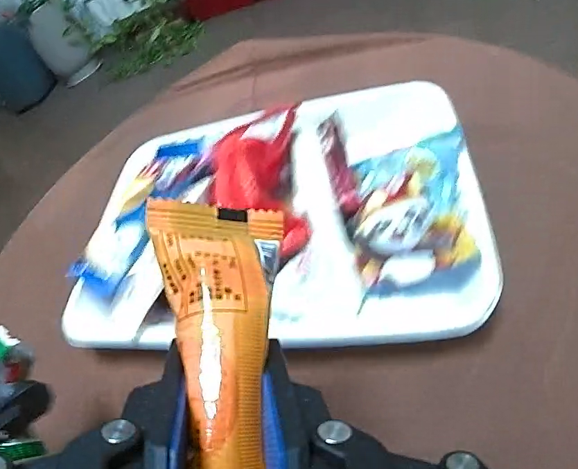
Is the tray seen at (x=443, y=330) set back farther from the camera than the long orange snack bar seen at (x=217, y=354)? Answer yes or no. Yes
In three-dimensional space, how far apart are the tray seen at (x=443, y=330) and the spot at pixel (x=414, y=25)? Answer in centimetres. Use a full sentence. Measured point to point, the tray seen at (x=443, y=330) and the spot at pixel (x=414, y=25) are 137.6 centimetres apart.
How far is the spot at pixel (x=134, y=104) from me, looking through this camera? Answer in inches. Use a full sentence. From where the picture was taken, the spot at pixel (x=134, y=104) is about 61.3 inches away.
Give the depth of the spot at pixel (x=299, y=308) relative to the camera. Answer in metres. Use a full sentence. The camera sees the spot at pixel (x=299, y=308) at a depth of 0.215 metres.
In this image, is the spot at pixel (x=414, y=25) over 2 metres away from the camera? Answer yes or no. No
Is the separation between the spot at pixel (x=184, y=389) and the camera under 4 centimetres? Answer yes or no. No
